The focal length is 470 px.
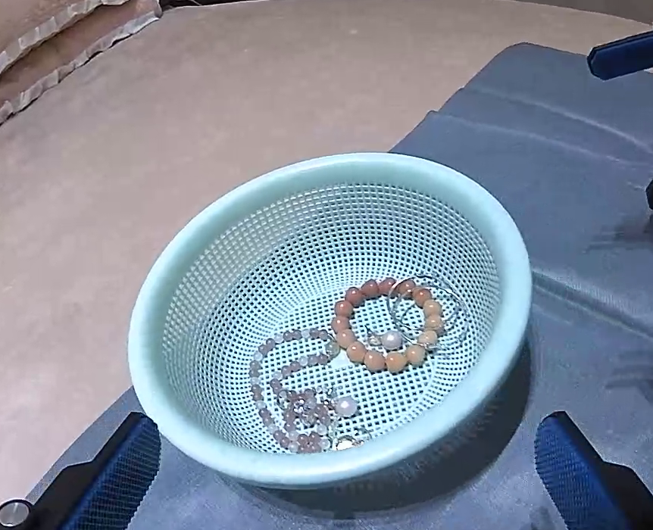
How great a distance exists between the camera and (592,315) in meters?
0.255

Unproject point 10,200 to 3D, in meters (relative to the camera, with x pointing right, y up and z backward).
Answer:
(-0.474, 0.102, -0.580)

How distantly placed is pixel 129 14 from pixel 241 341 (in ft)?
3.881

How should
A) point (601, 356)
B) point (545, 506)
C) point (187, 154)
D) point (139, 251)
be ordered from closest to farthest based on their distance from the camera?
point (545, 506) → point (601, 356) → point (139, 251) → point (187, 154)

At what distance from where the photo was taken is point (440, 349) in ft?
0.863

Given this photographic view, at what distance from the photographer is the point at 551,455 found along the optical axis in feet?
0.332

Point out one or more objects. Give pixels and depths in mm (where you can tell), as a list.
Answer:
- blue cloth (610, 277): 267 mm
- beige cover (58, 216): 491 mm
- orange bead bracelet (385, 361)
- pale pink bead bracelet (285, 397)
- mint-green perforated basket (194, 277): 277 mm

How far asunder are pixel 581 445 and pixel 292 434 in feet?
0.600

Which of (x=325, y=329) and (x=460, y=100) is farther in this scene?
(x=460, y=100)

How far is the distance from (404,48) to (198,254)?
42.9 centimetres

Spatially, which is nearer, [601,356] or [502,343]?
[502,343]

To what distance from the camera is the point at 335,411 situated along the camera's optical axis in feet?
0.825

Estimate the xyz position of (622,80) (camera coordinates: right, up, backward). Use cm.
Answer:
(32.0, 20.7, -40.7)

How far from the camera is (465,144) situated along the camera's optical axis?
38.3 centimetres

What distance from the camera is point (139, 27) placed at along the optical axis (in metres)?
1.091

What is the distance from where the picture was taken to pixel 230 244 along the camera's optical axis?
29.5 cm

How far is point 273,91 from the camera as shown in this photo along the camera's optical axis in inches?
21.63

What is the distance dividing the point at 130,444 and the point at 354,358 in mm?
180
